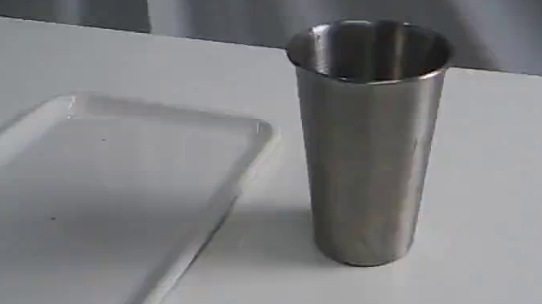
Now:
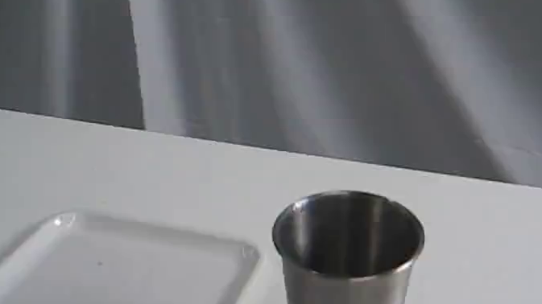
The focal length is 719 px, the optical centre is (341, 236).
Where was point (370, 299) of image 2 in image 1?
[396, 109]
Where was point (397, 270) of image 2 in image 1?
[424, 77]
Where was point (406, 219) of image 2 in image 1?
[433, 39]
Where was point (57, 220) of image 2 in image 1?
[58, 101]
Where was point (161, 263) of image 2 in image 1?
[168, 138]
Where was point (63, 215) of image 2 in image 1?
[64, 97]
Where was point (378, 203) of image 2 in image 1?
[401, 29]
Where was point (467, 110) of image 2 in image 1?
[485, 46]
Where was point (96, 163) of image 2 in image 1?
[99, 58]
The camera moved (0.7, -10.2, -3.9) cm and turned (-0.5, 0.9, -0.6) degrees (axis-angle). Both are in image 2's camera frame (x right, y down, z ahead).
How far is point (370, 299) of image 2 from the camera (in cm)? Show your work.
Same point in image 1: (396, 109)
Lens distortion: small
Without the rotation = (396, 109) rotated by (0.5, -0.9, 0.6) degrees = (386, 103)
Disparity in y = 103 - 299 = -196 px
Pixels from centre = 103 - 236 = -133 px
Depth = (focal length * move down - pixels from centre * move ahead) / disparity = (719 * (-10.2) - (-133) * (-3.9)) / (-196) = (-7333.8 - 518.7) / (-196) = -7852.5 / (-196) = 40.1 cm
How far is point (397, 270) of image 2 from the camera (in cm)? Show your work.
Same point in image 1: (424, 77)
Lens distortion: small
Without the rotation = (424, 77) rotated by (0.5, -0.9, 0.6) degrees = (414, 72)
Disparity in y = 72 - 270 = -198 px
Pixels from centre = 72 - 236 = -164 px
Depth = (focal length * move down - pixels from centre * move ahead) / disparity = (719 * (-10.2) - (-164) * (-3.9)) / (-198) = (-7333.8 - 639.6) / (-198) = -7973.4 / (-198) = 40.3 cm
